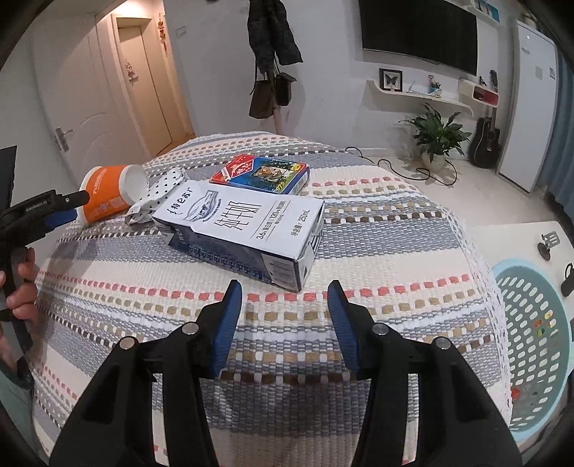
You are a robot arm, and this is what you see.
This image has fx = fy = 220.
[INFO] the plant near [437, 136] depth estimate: 1213mm
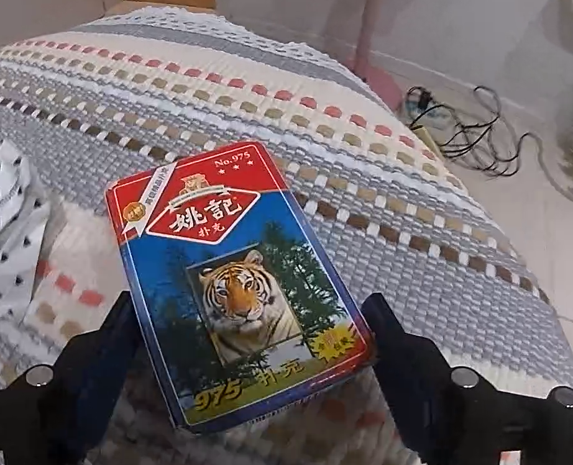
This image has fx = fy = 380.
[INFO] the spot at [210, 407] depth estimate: 86mm
